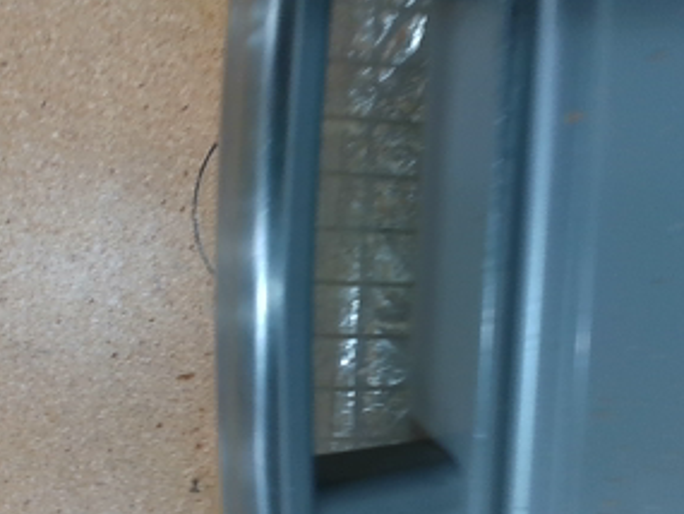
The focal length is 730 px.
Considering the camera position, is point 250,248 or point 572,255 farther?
point 572,255

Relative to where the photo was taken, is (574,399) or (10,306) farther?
(10,306)

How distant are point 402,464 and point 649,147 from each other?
0.075 meters

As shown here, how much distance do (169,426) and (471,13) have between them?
0.962 feet

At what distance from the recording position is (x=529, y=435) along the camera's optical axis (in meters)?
0.137

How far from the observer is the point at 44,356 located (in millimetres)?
358

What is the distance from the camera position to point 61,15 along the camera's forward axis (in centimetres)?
33.8

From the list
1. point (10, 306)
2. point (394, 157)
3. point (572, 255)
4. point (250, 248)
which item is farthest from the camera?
point (10, 306)

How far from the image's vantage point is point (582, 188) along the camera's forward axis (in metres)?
0.133

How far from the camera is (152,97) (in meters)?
0.350

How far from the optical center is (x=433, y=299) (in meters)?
0.150

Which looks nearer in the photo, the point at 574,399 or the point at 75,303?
the point at 574,399

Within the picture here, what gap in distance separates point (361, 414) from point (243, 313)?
8.42 inches

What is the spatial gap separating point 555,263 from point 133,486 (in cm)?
30.2

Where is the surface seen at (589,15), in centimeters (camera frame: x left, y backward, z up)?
(-4.4, -13.0, 4.3)

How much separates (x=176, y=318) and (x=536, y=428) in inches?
10.19

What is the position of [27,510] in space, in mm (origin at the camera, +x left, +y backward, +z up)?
(154, -366, -124)

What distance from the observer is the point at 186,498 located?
0.380 meters

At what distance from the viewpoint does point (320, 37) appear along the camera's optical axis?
0.112 m

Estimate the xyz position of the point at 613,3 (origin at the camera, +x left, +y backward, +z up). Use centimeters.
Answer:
(-4.8, -13.0, 4.5)

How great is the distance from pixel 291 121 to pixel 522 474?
0.078 meters

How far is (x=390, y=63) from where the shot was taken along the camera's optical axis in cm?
30.0

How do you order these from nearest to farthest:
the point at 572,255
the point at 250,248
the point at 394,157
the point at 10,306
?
the point at 250,248 → the point at 572,255 → the point at 394,157 → the point at 10,306
